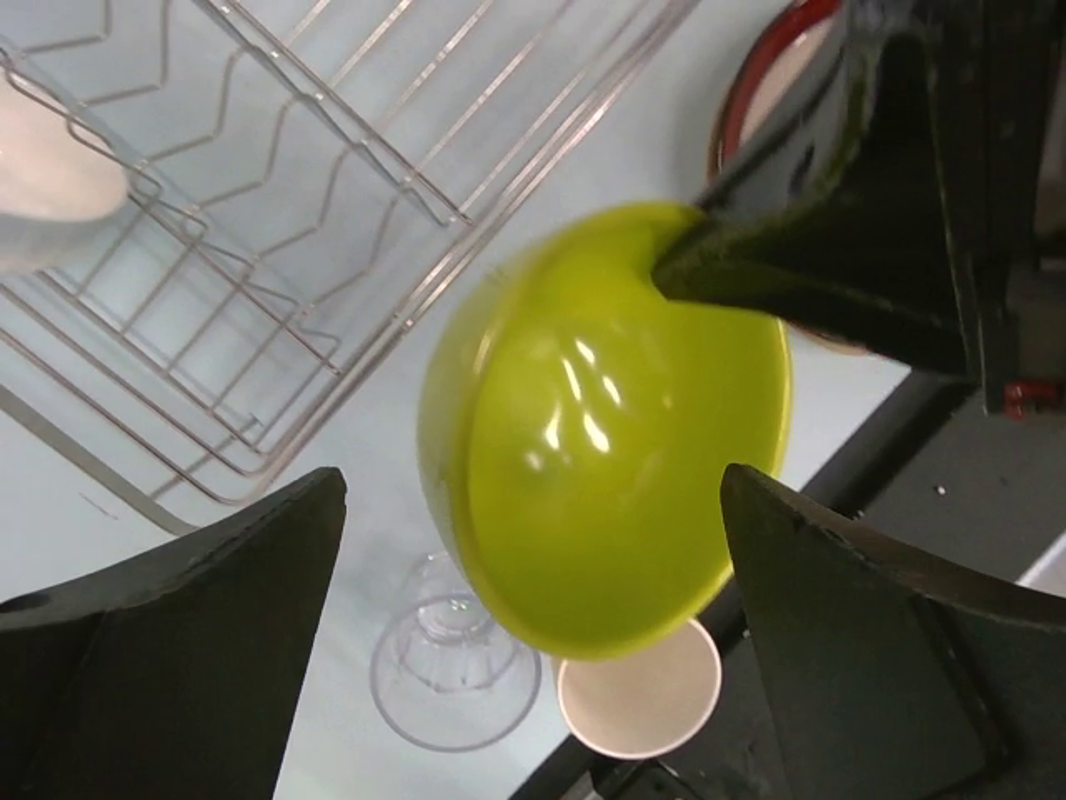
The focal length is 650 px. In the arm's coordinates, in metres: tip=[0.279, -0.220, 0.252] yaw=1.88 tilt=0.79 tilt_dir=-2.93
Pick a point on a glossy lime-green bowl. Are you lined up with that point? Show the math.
Glossy lime-green bowl: pixel (590, 404)
Where the gripper would land if lowered vertically: (516, 438)
Error right in the image ~ 0.024 m
Error up in the image ~ 0.009 m
Image right, in the arm's axes = (cos(yaw), sin(yaw)) = (cos(1.88), sin(1.88)) = (-0.304, 0.953)
Image up, in the arm's axes = (-sin(yaw), cos(yaw)) = (-0.953, -0.304)
Move = error right * image right + error up * image up = 0.024 * (-0.304, 0.953) + 0.009 * (-0.953, -0.304) = (-0.016, 0.020) m
Goal = tip + move = (0.279, -0.220) + (-0.016, 0.020) = (0.263, -0.200) m
Length of the move = sqrt((-0.016)**2 + 0.020**2) = 0.026 m
Lined up (within 0.02 m)? 0.026 >= 0.02, so no
